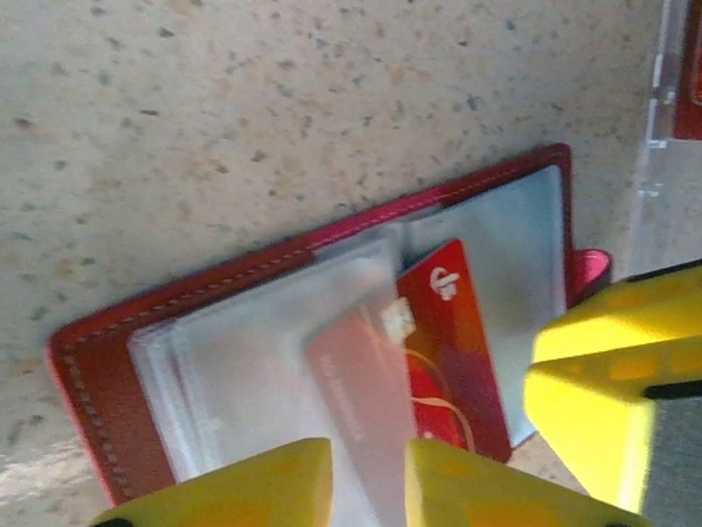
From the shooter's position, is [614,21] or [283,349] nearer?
[283,349]

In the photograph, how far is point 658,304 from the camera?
144 mm

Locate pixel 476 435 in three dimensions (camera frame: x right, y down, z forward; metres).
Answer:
(0.038, 0.053, 0.164)

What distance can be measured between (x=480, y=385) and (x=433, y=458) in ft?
0.280

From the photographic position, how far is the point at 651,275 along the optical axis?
0.524ft

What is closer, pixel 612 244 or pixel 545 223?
pixel 545 223

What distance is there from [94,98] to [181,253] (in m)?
0.033

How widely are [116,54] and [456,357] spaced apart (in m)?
0.111

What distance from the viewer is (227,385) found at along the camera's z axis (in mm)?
116

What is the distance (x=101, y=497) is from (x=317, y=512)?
0.217 feet

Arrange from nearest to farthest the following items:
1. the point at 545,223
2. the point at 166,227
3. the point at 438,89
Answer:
the point at 166,227 < the point at 438,89 < the point at 545,223

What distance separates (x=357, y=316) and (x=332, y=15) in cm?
6.9

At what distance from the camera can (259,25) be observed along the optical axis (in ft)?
0.368

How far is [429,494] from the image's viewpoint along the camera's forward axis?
0.226ft

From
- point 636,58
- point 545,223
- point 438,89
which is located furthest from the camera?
point 636,58

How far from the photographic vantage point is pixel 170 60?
10.4cm

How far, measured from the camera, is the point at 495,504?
0.225 ft

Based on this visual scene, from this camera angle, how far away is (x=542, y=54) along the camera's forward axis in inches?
6.49

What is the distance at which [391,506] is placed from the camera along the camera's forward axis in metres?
0.146

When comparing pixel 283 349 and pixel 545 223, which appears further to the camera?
pixel 545 223

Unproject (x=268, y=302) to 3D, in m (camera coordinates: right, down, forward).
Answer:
(-0.018, 0.009, 0.119)

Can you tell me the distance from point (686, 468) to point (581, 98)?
123 millimetres

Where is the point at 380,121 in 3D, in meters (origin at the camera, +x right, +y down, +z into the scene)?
(0.007, -0.036, 0.135)
